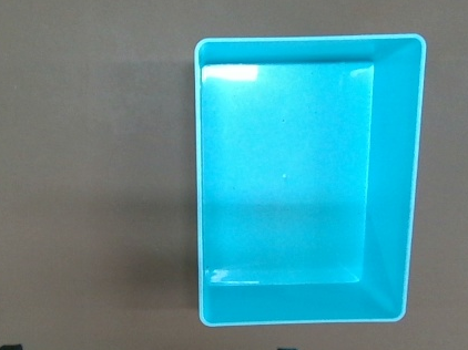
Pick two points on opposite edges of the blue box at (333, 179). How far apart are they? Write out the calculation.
Actual size: about 25.4 cm
Opposite edges: (197, 182), (414, 178)
Size in the image = sqrt((414 - 197)^2 + (182 - 178)^2) = 217 px
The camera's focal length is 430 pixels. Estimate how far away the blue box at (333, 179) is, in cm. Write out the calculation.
Depth = focal length * actual size / size in the image = 430 * 25.4 / 217 = 50.3 cm
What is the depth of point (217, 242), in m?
0.579
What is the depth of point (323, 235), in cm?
57.6
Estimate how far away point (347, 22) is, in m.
0.531
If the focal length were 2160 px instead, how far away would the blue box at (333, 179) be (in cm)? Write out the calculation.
Depth = focal length * actual size / size in the image = 2160 * 25.4 / 217 = 252.8 cm
